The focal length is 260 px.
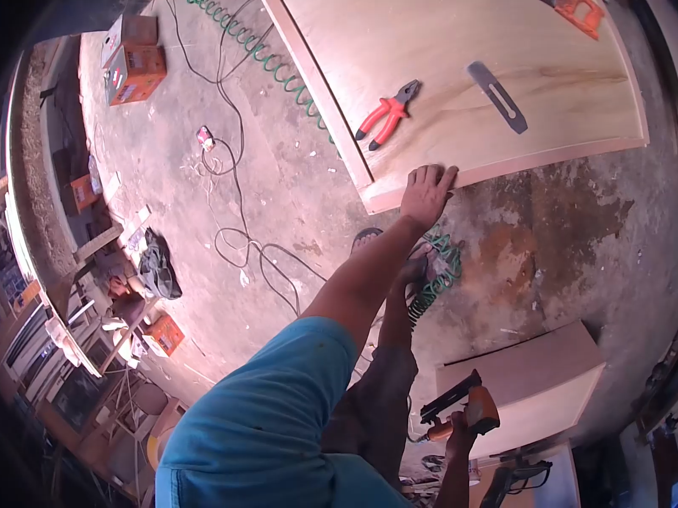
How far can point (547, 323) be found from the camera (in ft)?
3.00

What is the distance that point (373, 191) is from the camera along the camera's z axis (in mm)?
560

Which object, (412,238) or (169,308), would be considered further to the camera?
(169,308)

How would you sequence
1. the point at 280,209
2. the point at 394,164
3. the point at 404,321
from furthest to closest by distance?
the point at 280,209 > the point at 404,321 > the point at 394,164

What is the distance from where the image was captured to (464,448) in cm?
38.0

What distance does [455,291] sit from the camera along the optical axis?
38.14 inches

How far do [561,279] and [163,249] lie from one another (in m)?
2.02

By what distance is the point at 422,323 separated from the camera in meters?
1.08

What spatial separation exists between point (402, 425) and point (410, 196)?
53.2 centimetres

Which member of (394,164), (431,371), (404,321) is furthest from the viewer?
(431,371)

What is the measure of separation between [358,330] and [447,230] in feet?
2.29

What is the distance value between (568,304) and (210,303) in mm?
1922

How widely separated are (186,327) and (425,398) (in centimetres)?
169.0

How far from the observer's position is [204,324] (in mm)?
1550

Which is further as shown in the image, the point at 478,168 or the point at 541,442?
the point at 541,442

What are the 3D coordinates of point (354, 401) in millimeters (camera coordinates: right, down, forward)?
(32, 374, 587)

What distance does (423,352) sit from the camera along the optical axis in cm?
116.5

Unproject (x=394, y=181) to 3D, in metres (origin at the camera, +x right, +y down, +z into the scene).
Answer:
(0.119, -0.157, 0.542)

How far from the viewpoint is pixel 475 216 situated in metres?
0.82

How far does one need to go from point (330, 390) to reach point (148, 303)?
190.5cm

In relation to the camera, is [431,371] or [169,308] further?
[169,308]

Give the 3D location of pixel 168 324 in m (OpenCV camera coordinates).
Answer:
(-1.244, 0.490, 1.537)

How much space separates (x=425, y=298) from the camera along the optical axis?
894 mm
